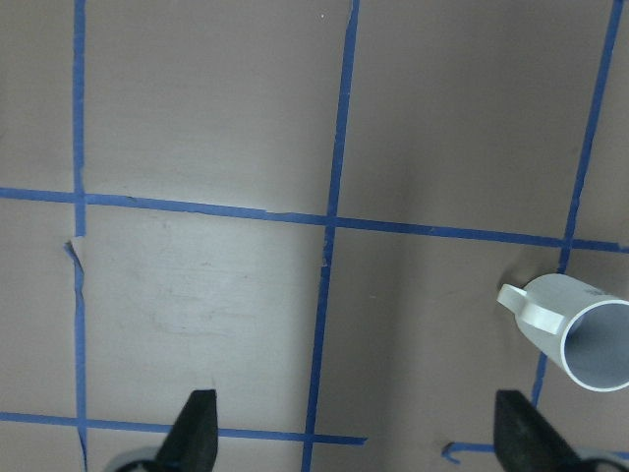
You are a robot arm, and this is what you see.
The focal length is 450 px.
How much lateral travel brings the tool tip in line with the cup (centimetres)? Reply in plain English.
Should be 20.5 centimeters to the right.

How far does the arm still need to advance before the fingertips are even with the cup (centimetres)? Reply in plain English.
22.1 centimeters in the pointing direction.

